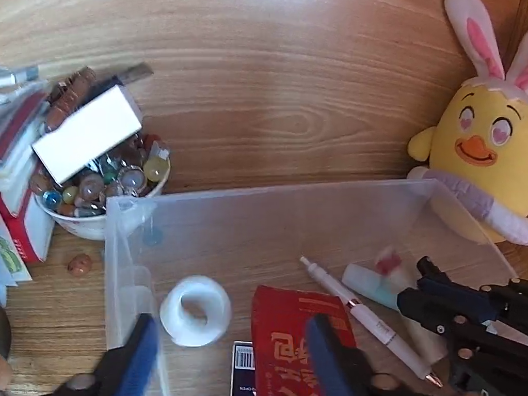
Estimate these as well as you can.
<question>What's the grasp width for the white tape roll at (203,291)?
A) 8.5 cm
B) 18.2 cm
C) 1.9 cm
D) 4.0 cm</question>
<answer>D)</answer>
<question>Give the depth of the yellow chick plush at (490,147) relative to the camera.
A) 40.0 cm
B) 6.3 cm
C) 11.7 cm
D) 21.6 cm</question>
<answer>D)</answer>
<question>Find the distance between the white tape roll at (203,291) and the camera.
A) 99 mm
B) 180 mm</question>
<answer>B)</answer>
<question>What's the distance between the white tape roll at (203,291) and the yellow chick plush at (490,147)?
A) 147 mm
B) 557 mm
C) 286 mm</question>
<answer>C)</answer>
